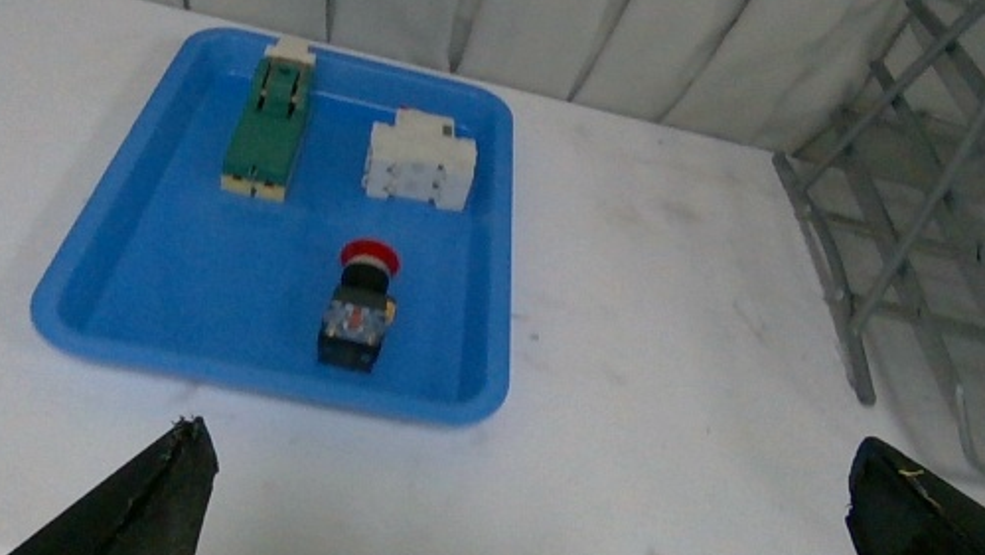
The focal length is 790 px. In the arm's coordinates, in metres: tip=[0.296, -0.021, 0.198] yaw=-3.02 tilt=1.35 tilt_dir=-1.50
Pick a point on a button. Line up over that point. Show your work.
Button: at (360, 305)
Where the gripper would land: below the image
Error right in the image ≈ 0.001 m
Error up in the image ≈ 0.259 m
Image right, in the arm's axes = (cos(yaw), sin(yaw)) = (cos(-3.02), sin(-3.02)) = (-0.993, -0.121)
Image up, in the arm's axes = (-sin(yaw), cos(yaw)) = (0.121, -0.993)
Move = error right × image right + error up × image up = 0.001 × (-0.993, -0.121) + 0.259 × (0.121, -0.993) = (0.030, -0.257) m
New position = tip + move = (0.296, -0.021) + (0.030, -0.257) = (0.326, -0.278) m
Length of the move = √(0.030² + (-0.257)²) = 0.259 m
Already lined up (within 0.02 m)? 0.259 ≥ 0.02, so no
